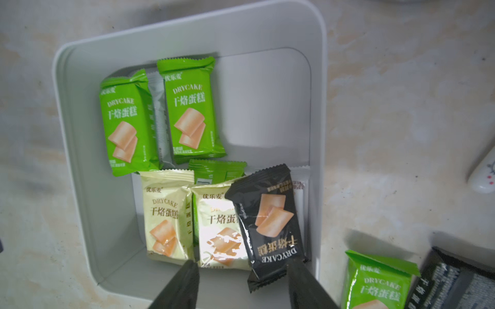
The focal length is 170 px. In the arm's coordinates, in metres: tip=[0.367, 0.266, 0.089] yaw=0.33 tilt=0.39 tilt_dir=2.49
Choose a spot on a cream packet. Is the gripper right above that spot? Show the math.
Cream packet: at (222, 226)
Where the gripper would land: (256, 226)
Offset right in the image ~ -0.027 m
Offset up in the image ~ -0.005 m
Image right, in the arm's axes = (cos(yaw), sin(yaw)) = (cos(0.33), sin(0.33)) = (0.946, 0.324)
Image up, in the arm's axes = (-sin(yaw), cos(yaw)) = (-0.324, 0.946)
Move = offset right * image right + offset up * image up = -0.027 * (0.946, 0.324) + (-0.005) * (-0.324, 0.946) = (-0.024, -0.013) m
Goal = tip + move = (0.367, 0.266) + (-0.024, -0.013) = (0.343, 0.253) m
Distance to move = sqrt((-0.024)**2 + (-0.013)**2) = 0.027 m
Lined up (within 0.02 m)? 0.027 >= 0.02, so no
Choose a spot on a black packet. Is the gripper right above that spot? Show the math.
Black packet: at (271, 213)
Where the gripper would land: (256, 226)
Offset right in the image ~ 0.011 m
Offset up in the image ~ 0.010 m
Image right, in the arm's axes = (cos(yaw), sin(yaw)) = (cos(0.33), sin(0.33)) = (0.946, 0.324)
Image up, in the arm's axes = (-sin(yaw), cos(yaw)) = (-0.324, 0.946)
Move = offset right * image right + offset up * image up = 0.011 * (0.946, 0.324) + 0.010 * (-0.324, 0.946) = (0.007, 0.013) m
Goal = tip + move = (0.367, 0.266) + (0.007, 0.013) = (0.374, 0.279) m
Distance to move = sqrt(0.007**2 + 0.013**2) = 0.015 m
Lined up (within 0.02 m)? 0.015 < 0.02, so yes
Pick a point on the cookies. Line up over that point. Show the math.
Cookies: at (187, 107)
Where the gripper would land: (256, 226)
Offset right in the image ~ -0.061 m
Offset up in the image ~ 0.083 m
Image right, in the arm's axes = (cos(yaw), sin(yaw)) = (cos(0.33), sin(0.33)) = (0.946, 0.324)
Image up, in the arm's axes = (-sin(yaw), cos(yaw)) = (-0.324, 0.946)
Move = offset right * image right + offset up * image up = -0.061 * (0.946, 0.324) + 0.083 * (-0.324, 0.946) = (-0.085, 0.059) m
Goal = tip + move = (0.367, 0.266) + (-0.085, 0.059) = (0.282, 0.325) m
Distance to move = sqrt((-0.085)**2 + 0.059**2) = 0.103 m
Lined up before moving (within 0.02 m)? 0.103 >= 0.02, so no
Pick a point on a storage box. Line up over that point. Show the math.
Storage box: at (77, 161)
Where the gripper would land: (256, 226)
Offset right in the image ~ -0.141 m
Offset up in the image ~ 0.043 m
Image right, in the arm's axes = (cos(yaw), sin(yaw)) = (cos(0.33), sin(0.33)) = (0.946, 0.324)
Image up, in the arm's axes = (-sin(yaw), cos(yaw)) = (-0.324, 0.946)
Move = offset right * image right + offset up * image up = -0.141 * (0.946, 0.324) + 0.043 * (-0.324, 0.946) = (-0.147, -0.005) m
Goal = tip + move = (0.367, 0.266) + (-0.147, -0.005) = (0.220, 0.261) m
Distance to move = sqrt((-0.147)**2 + (-0.005)**2) = 0.147 m
Lined up before moving (within 0.02 m)? 0.147 >= 0.02, so no
